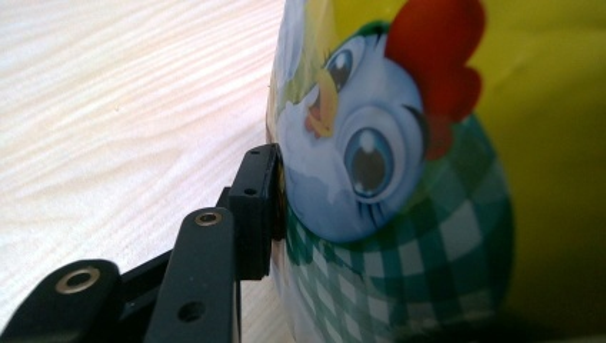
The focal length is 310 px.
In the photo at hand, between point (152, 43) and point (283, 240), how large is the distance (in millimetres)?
193

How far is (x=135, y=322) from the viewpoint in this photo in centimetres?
6.5

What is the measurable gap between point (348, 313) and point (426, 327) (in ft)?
0.065

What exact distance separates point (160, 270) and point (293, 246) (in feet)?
0.112

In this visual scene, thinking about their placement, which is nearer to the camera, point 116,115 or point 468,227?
point 468,227

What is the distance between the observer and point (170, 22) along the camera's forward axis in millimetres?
234

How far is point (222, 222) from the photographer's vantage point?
7.5cm

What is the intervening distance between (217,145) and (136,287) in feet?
0.372

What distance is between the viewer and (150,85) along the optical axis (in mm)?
194

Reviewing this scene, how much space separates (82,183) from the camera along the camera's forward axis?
150 mm

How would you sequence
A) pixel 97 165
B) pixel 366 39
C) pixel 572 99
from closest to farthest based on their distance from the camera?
1. pixel 572 99
2. pixel 366 39
3. pixel 97 165

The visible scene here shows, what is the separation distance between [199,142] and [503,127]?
0.158 meters

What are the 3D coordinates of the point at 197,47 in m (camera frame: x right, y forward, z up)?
(-0.075, 0.221, 0.089)

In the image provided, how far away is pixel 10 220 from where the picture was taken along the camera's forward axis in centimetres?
13.5

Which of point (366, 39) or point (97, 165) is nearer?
point (366, 39)

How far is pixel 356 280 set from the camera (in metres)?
0.066

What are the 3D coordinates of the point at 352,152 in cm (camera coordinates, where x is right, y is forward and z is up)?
(1.0, 6.3, 0.4)

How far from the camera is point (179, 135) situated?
175mm

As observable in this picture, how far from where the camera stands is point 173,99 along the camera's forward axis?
190 mm

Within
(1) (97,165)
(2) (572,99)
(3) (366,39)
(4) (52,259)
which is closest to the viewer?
(2) (572,99)

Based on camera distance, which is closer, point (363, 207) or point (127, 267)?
point (363, 207)

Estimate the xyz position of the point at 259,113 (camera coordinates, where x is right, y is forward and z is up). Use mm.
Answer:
(-27, 194, 36)

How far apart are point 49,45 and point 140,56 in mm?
57
